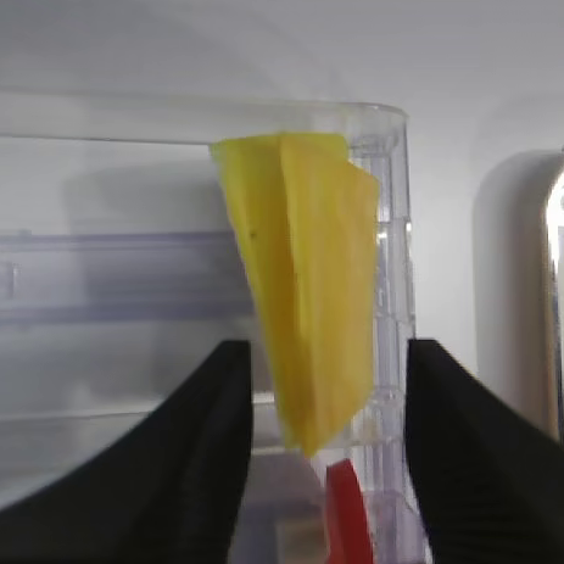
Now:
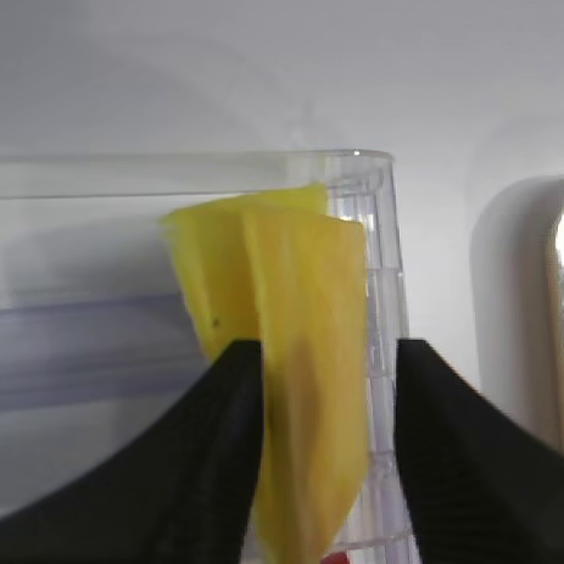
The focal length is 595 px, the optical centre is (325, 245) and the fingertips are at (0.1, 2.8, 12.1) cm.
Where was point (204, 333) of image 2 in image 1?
[243, 242]
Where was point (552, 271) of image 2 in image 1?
[544, 235]
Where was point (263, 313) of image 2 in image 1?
[293, 231]
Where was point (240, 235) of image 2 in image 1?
[278, 164]
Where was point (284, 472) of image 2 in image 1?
[304, 364]
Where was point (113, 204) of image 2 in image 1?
[162, 149]
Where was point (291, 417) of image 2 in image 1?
[313, 324]
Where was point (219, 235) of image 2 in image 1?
[260, 164]
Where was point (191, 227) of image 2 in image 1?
[237, 155]
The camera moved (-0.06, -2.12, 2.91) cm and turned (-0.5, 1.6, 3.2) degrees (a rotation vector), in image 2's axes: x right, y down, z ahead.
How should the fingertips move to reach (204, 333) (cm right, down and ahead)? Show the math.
Match in image 1: (243, 242)
Lens distortion: small
With the camera's turn undone = (243, 242) rotated by (0.5, -1.6, -3.2) degrees = (226, 242)
Shift in y = 242 − 333 = -91 px
Pixels from centre = 242 − 245 = -3 px
Depth = (focal length × move down − pixels from centre × move ahead) / shift = (595 × (-2.12) − (-3) × 2.91) / (-91) = (-1261.4 − (-8.73)) / (-91) = -1252.67 / (-91) = 13.8 cm
Right of the camera = (x − centre x) × depth / focal length = (204 − 325) × 13.8 / 595 = -2.8 cm
Down from the camera = (y − centre y) × depth / focal length = (333 − 245) × 13.8 / 595 = 2.0 cm
From the fingertips = (right, down, depth) − fingertips = (-2.8, 2.0, 13.8) − (0.1, 2.8, 12.1) = (-2.9, -0.8, 1.7) cm
Would the fingertips close on that exact spot? no
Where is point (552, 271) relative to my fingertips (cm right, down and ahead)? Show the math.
Match in image 1: (544, 235)
Lens distortion: small
With the camera's turn undone = (544, 235) rotated by (0.5, -1.6, -3.2) degrees = (524, 218)
Shift in y = 218 − 271 = -53 px
Pixels from centre = 218 − 245 = -27 px
Depth = (focal length × move down − pixels from centre × move ahead) / shift = (595 × (-2.12) − (-27) × 2.91) / (-53) = (-1261.4 − (-78.57)) / (-53) = -1182.83 / (-53) = 22.3 cm
Right of the camera = (x − centre x) × depth / focal length = (552 − 325) × 22.3 / 595 = 8.5 cm
Down from the camera = (y − centre y) × depth / focal length = (271 − 245) × 22.3 / 595 = 1.0 cm
From the fingertips = (right, down, depth) − fingertips = (8.5, 1.0, 22.3) − (0.1, 2.8, 12.1) = (8.4, -1.8, 10.2) cm
Would the fingertips close on that exact spot? no
